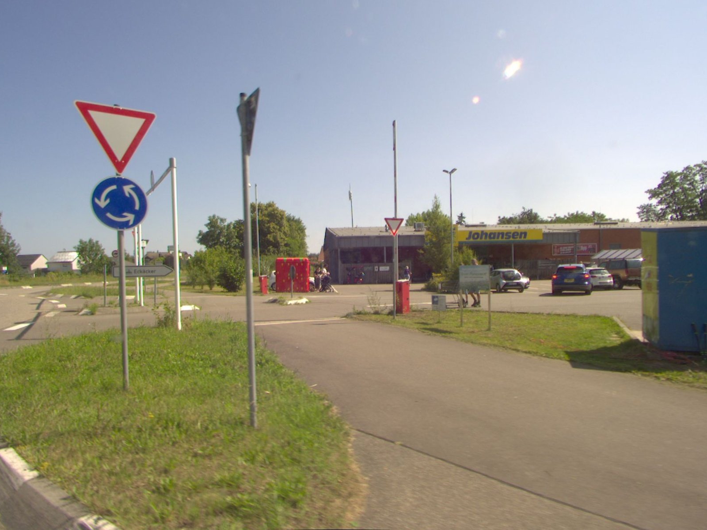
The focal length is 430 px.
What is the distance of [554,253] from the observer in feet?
164

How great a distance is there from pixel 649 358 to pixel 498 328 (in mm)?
3699

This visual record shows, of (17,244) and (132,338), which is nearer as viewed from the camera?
(132,338)

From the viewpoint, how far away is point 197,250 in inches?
1644

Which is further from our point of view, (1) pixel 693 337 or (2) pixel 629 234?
(2) pixel 629 234

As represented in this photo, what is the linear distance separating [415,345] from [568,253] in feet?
155

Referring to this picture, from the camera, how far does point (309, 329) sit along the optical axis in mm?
10947

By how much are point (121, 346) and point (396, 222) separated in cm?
785

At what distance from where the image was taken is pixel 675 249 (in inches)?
296

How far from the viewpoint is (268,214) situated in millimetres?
68646

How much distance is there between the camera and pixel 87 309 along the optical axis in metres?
13.8

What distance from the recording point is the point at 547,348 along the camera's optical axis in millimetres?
8647

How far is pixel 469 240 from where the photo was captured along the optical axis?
4290cm

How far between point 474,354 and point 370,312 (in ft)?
20.4

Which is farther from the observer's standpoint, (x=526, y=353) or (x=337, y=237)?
(x=337, y=237)

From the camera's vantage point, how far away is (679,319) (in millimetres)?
7503

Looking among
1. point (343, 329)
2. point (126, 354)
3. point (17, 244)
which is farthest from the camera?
point (17, 244)

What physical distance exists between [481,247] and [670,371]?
4613cm

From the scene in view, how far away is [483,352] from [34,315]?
1318 cm

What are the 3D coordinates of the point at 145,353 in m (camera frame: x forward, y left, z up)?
(7.17, 3.51, -1.44)

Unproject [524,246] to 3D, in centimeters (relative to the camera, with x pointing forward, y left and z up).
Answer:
(4990, -1931, 197)

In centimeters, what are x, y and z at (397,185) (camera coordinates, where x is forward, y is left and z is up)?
(1409, -139, 245)

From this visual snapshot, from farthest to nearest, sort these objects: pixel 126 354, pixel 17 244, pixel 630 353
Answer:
pixel 17 244 > pixel 630 353 > pixel 126 354
